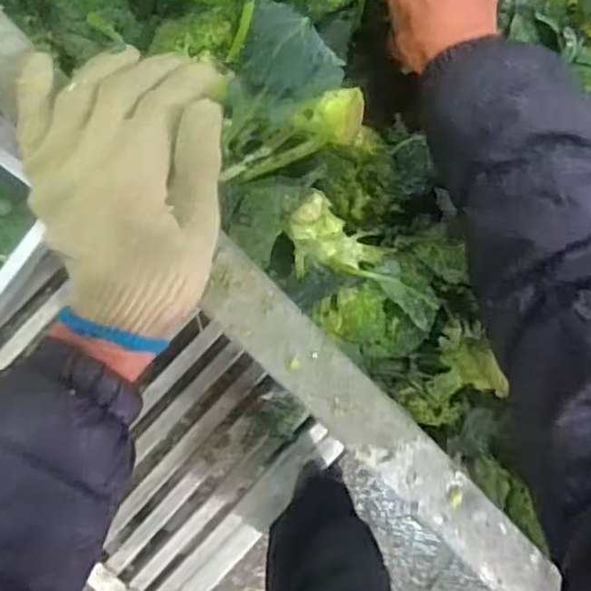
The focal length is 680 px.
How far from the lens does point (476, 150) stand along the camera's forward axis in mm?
392

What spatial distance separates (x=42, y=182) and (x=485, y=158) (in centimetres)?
24.6

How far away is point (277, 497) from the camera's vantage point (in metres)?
1.167

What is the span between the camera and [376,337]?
1.719ft

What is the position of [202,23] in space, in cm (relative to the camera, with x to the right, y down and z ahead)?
(-6.1, -17.8, 41.7)

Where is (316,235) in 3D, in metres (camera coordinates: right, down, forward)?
(0.015, -0.050, 0.520)

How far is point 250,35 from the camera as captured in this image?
0.417 m

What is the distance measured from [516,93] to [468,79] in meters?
0.030

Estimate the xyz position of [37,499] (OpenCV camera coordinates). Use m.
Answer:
(-0.113, 0.085, 0.315)

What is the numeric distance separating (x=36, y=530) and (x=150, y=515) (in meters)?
0.881

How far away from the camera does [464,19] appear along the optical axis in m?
0.451

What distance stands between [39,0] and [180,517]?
0.880 metres

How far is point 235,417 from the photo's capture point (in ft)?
3.773

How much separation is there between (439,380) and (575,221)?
253mm

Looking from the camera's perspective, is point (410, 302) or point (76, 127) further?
point (410, 302)

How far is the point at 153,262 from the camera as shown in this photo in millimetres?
346

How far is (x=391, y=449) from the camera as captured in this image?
1.420 feet

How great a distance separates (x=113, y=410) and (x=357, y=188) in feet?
0.890

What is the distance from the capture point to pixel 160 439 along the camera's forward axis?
113.7cm
